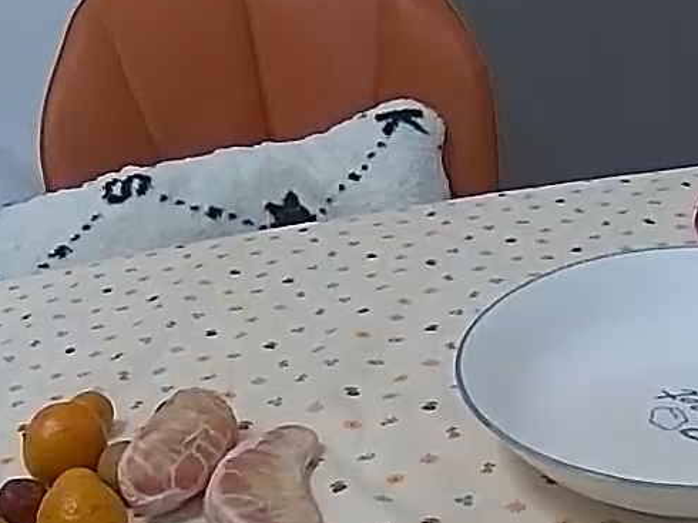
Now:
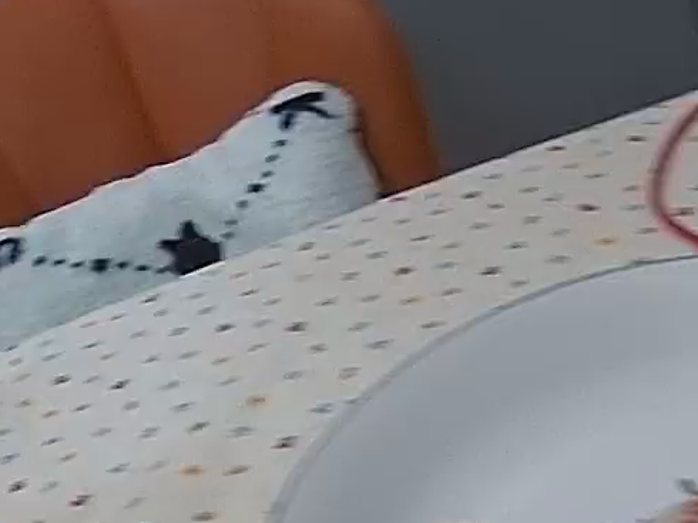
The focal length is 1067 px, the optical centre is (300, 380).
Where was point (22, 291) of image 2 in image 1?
[144, 219]
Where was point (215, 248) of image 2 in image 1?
[313, 217]
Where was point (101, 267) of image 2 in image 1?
[215, 214]
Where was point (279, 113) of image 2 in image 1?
[383, 120]
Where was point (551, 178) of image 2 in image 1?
[621, 199]
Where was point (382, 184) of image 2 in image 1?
[453, 192]
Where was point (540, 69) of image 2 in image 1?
[575, 137]
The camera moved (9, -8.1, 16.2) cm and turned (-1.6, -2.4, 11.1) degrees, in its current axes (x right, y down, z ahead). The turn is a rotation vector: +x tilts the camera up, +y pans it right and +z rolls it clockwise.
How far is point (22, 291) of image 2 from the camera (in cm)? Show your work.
Match in image 1: (144, 219)
Lens distortion: too large to triangulate
Depth ≈ 84.1 cm
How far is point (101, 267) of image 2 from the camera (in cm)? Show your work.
Match in image 1: (215, 214)
Lens distortion: small
Without the rotation = (215, 214) rotated by (1.6, 2.4, -11.1) degrees = (226, 199)
Disparity in x = 226 - 101 = 125 px
Pixels from centre = 226 - 300 = -74 px
Depth = (focal length * move right - pixels from centre * move ahead) / disparity = (1067 * 9 - (-74) * 16.2) / 125 = (9603 - (-1198.8)) / 125 = 10801.8 / 125 = 86.4 cm
